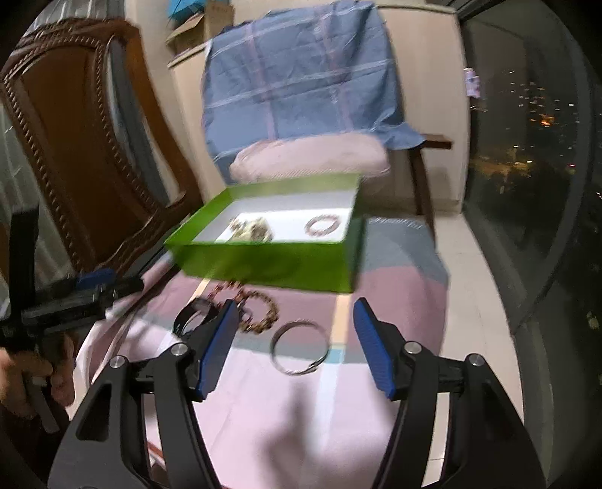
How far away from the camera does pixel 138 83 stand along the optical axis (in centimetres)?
29.2

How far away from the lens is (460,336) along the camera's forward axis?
0.553 metres

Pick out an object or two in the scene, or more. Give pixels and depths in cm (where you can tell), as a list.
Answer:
- green box (263, 263): 26.9 cm
- bangle (300, 347)

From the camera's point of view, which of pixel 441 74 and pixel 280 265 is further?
pixel 441 74

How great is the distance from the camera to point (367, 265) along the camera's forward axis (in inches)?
11.25

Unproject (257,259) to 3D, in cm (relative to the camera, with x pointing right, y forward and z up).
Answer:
(-4.7, 26.8, -1.7)

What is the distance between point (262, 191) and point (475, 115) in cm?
107.1

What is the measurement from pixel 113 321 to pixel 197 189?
30.5 cm

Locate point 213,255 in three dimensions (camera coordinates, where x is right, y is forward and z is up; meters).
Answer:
(-0.110, 0.292, -0.014)

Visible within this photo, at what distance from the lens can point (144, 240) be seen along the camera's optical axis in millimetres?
330

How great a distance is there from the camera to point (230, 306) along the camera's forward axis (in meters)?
0.106

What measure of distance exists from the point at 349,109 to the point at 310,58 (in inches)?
11.95

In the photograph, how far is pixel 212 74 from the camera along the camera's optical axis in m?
0.888

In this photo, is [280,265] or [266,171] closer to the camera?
[280,265]

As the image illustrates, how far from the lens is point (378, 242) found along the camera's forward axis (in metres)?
0.314

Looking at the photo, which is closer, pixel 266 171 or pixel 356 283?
pixel 356 283

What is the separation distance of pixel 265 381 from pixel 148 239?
304mm

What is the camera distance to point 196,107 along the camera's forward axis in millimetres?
1099
